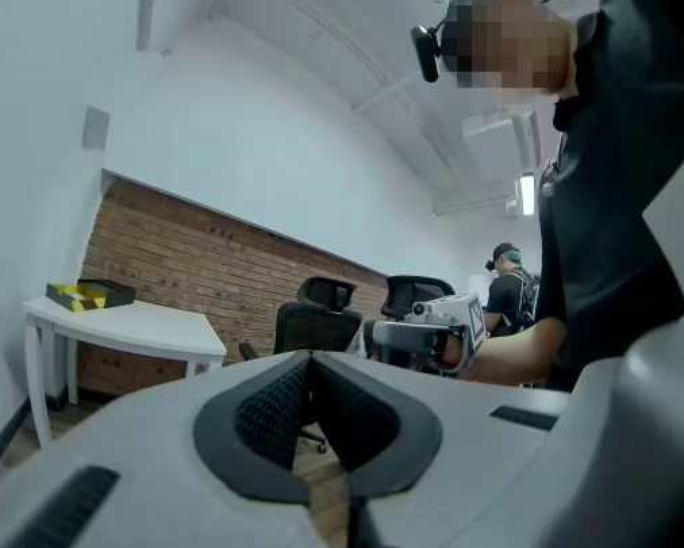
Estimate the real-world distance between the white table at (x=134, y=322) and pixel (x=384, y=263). Roughly 2.23 meters
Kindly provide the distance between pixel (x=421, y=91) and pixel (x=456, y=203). Roughly 2.23 meters
